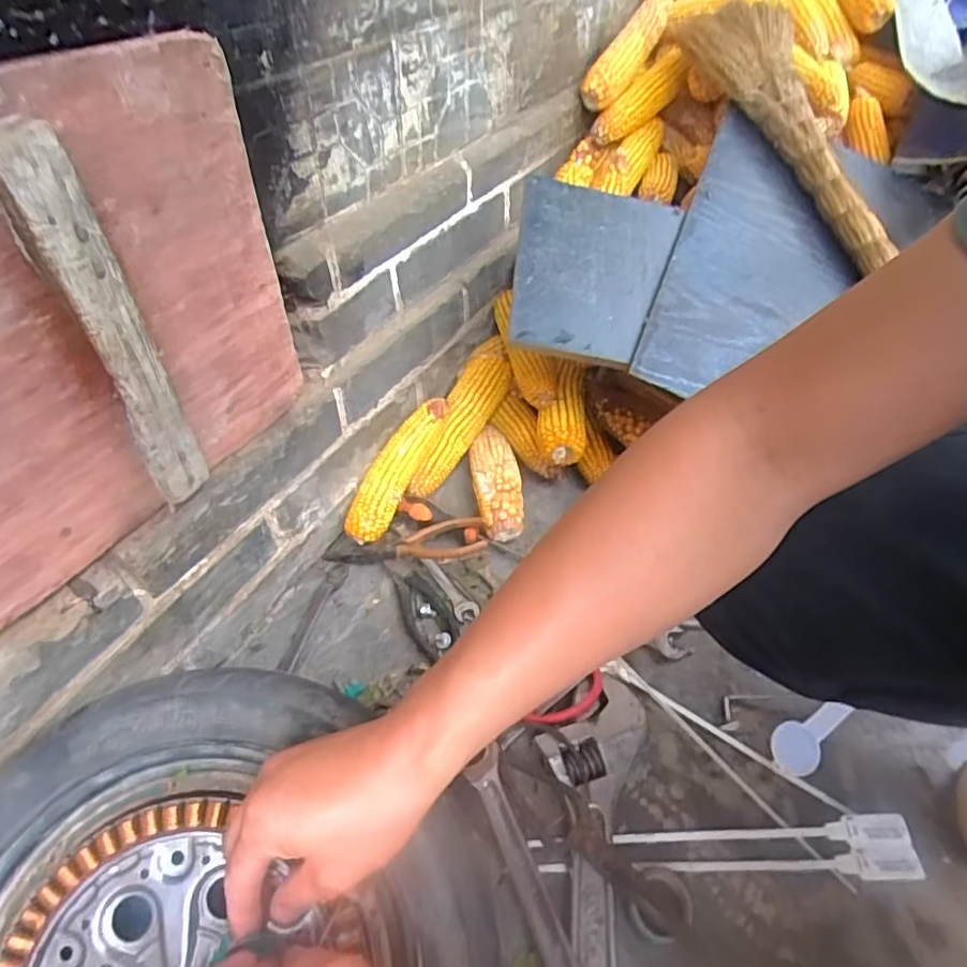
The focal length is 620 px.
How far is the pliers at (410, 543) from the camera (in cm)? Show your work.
Edge pixels: (325, 559), (482, 524)
Real size across the view ≈ 18.0 cm
Size in the image = sqrt((482 - 325)^2 + (559 - 524)^2) = 161 px
Distance from the camera = focal length * real size / size in the image = 620 * 18.0 / 161 = 69.3 cm
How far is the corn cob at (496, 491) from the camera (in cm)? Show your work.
Edge pixels: (486, 425), (509, 541)
Real size across the view ≈ 14.2 cm
Size in the image = sqrt((509 - 486)^2 + (541 - 425)^2) = 118 px
Distance from the camera = focal length * real size / size in the image = 620 * 14.2 / 118 = 74.6 cm
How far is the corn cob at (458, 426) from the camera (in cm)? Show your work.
Edge pixels: (504, 349), (408, 495)
Real size across the view ≈ 21.7 cm
Size in the image = sqrt((504 - 408)^2 + (495 - 349)^2) = 175 px
Distance from the camera = focal length * real size / size in the image = 620 * 21.7 / 175 = 76.9 cm
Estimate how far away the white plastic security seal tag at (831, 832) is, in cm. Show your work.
Edge pixels: (616, 834), (909, 829)
Real size across the view ≈ 23.6 cm
Size in the image = sqrt((909 - 616)^2 + (834 - 829)^2) = 293 px
Distance from the camera = focal length * real size / size in the image = 620 * 23.6 / 293 = 49.9 cm
